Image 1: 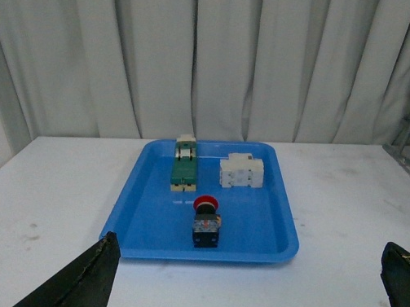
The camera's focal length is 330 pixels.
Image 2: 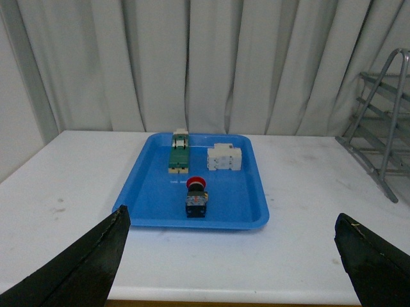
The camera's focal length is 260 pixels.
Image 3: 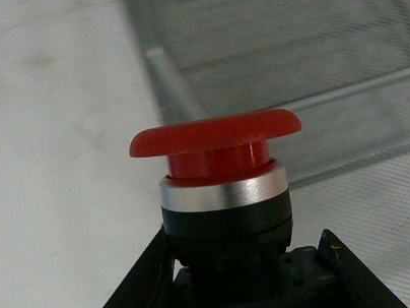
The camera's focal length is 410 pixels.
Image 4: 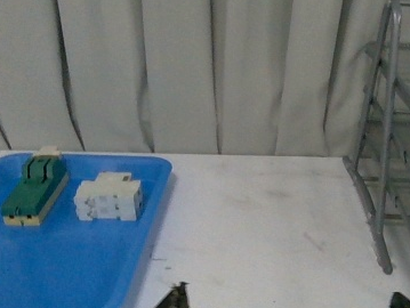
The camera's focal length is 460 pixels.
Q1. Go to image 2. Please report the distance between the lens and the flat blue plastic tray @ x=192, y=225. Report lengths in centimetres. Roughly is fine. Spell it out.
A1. Forty-one centimetres

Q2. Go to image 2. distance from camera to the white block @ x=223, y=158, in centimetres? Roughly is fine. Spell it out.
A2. Fifty-eight centimetres

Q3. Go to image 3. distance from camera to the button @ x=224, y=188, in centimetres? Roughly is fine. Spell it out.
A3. Eight centimetres

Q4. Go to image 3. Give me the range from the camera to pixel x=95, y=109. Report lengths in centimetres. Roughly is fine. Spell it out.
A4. Forty centimetres

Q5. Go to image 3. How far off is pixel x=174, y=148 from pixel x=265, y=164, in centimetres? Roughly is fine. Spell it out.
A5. Two centimetres

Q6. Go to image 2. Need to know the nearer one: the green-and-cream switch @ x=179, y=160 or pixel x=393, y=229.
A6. Pixel x=393, y=229

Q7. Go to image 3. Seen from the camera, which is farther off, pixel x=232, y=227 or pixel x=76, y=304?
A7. Pixel x=76, y=304

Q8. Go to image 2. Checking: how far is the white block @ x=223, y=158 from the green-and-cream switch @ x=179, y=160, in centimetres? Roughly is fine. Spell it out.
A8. Ten centimetres

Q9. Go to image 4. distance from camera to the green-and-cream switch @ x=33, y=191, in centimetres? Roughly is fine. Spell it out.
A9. Sixty centimetres

